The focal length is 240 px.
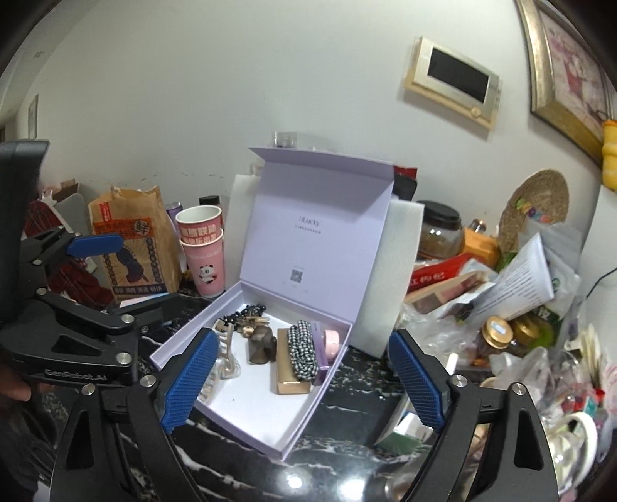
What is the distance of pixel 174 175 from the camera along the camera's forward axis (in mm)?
641

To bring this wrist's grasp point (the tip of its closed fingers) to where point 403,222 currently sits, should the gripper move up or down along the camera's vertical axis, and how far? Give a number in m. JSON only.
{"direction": "up", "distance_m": 0.093}

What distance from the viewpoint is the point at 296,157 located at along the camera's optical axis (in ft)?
1.12

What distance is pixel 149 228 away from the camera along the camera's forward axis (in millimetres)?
363

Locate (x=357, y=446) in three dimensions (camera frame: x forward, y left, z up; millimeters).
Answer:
(241, -70, -243)

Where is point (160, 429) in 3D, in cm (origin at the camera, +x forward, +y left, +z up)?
(4.8, 4.2, -4.9)

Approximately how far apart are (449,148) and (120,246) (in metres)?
0.64

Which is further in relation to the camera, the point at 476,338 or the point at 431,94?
the point at 431,94

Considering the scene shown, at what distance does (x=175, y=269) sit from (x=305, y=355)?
1.147 ft

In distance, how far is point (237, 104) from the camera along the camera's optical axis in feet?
1.64

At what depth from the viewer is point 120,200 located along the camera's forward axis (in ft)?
1.03

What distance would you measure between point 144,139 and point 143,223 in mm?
499

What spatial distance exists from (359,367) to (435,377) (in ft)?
1.03

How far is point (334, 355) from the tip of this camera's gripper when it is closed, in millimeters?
232

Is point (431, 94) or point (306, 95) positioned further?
point (306, 95)

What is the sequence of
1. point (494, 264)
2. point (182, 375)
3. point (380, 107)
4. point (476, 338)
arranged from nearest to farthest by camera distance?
point (182, 375) < point (476, 338) < point (494, 264) < point (380, 107)

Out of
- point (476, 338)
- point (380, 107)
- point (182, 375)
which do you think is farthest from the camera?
point (380, 107)

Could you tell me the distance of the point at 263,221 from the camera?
40.6 centimetres

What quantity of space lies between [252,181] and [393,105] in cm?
36.5

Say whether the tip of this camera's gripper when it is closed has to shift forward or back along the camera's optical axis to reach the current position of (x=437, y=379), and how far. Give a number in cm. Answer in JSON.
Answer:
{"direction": "back", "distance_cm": 5.8}

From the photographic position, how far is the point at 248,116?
51.1cm

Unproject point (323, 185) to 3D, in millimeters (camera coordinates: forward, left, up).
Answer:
(358, -30, 123)

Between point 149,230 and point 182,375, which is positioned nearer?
point 182,375

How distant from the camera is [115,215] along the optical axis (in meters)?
0.33

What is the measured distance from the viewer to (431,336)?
0.872 ft

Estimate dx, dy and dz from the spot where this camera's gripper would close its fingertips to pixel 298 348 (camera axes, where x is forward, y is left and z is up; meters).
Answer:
(0.178, 0.009, -0.078)

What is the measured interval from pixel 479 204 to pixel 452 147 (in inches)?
6.48
